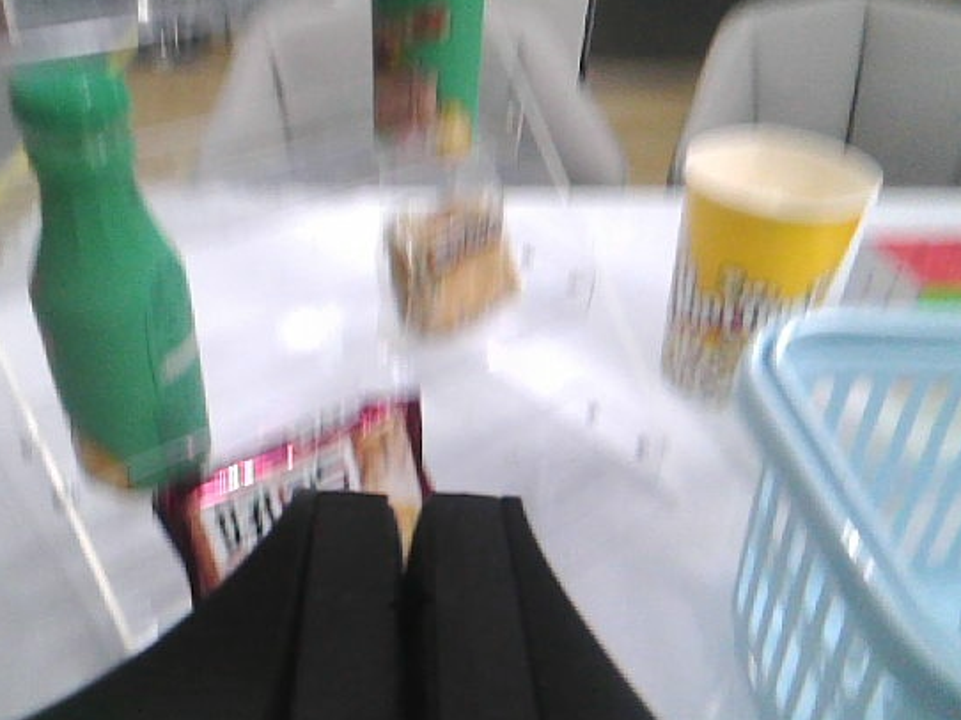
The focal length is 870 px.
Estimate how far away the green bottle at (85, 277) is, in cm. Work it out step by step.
Actual size: about 5.9 cm
Edge pixels: (30, 294), (174, 252)
Apparent size = sqrt((174 - 30)^2 + (294 - 252)^2) = 150 px
Depth = focal length * actual size / apparent size = 870 * 5.9 / 150 = 34.2 cm
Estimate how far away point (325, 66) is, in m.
0.996
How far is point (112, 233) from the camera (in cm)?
34.6
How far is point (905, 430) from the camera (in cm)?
43.8
